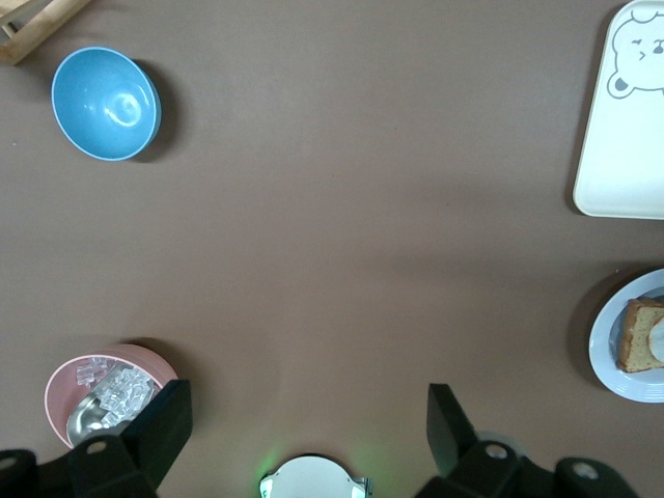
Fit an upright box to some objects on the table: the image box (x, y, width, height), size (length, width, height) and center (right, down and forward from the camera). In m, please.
blue bowl: [52, 47, 109, 114], [0.126, 0.126, 0.052], [-0.287, -0.186, 0.528] m

